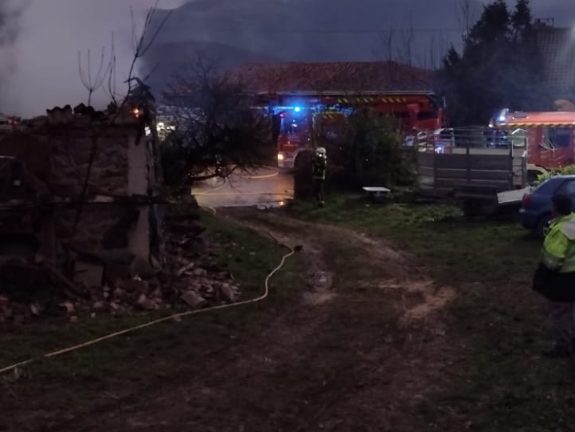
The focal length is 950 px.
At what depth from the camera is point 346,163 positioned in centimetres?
2834

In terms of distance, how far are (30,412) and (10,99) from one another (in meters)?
12.6

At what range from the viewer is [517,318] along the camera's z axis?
12960mm

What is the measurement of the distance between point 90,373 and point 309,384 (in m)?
2.29

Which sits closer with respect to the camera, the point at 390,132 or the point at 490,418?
the point at 490,418

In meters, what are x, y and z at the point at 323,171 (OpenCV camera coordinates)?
(0.99, -1.23, 26.45)

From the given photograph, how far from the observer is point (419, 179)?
25782mm

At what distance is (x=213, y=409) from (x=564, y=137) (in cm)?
2298

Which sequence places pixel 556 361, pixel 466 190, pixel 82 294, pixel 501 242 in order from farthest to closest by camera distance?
pixel 466 190
pixel 501 242
pixel 82 294
pixel 556 361

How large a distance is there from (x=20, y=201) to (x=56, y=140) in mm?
1045

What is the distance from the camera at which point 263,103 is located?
30590 mm

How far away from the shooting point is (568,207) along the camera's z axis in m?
11.1

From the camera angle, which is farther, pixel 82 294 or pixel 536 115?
pixel 536 115

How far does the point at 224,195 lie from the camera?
28016 millimetres

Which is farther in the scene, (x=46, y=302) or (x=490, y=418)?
(x=46, y=302)

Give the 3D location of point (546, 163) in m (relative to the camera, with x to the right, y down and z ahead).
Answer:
(7.90, -1.65, 30.02)

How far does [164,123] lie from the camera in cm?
2283

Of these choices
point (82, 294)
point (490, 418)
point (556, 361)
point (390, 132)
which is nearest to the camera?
point (490, 418)

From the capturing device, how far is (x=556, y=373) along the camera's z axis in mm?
10501

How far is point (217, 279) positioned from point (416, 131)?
72.2 feet

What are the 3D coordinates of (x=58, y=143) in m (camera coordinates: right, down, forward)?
(-3.36, -1.05, 13.64)

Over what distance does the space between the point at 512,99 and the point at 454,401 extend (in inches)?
1397

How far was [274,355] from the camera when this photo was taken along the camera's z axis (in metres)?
11.2
